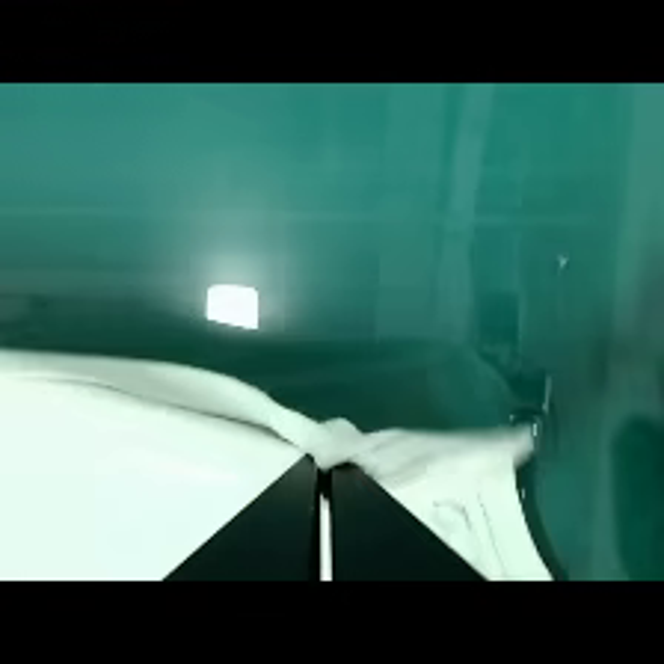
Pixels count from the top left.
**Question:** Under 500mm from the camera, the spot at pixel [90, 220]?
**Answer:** yes

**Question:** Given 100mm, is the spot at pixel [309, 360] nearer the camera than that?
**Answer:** no

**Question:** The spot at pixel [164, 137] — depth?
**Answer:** 379mm

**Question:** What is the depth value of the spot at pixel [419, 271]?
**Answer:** 348mm

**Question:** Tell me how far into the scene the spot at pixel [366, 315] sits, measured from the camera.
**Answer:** 352mm

